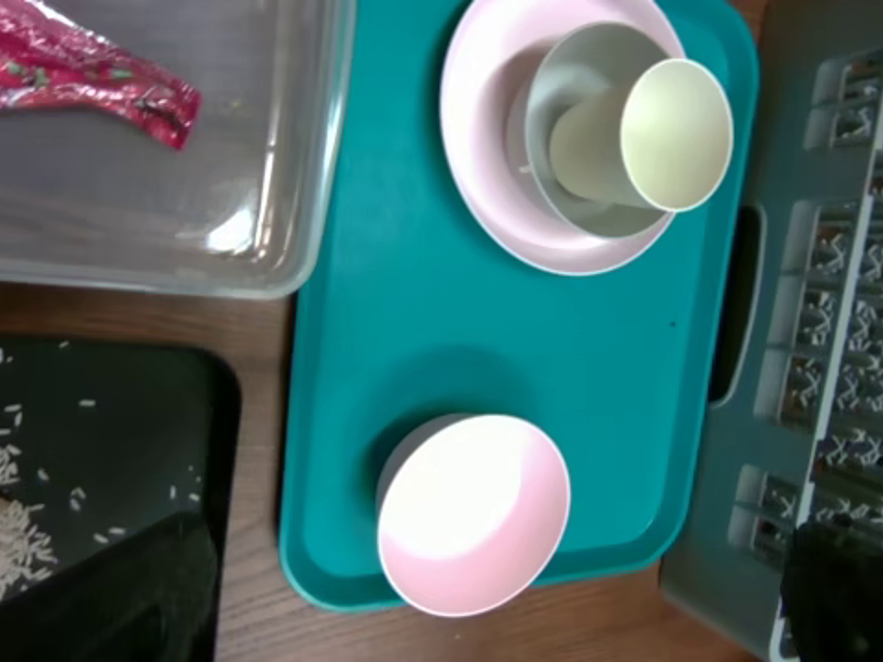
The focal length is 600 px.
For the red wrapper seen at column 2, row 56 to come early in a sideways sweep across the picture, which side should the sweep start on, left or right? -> Left.
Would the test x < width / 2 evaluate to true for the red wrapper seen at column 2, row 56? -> Yes.
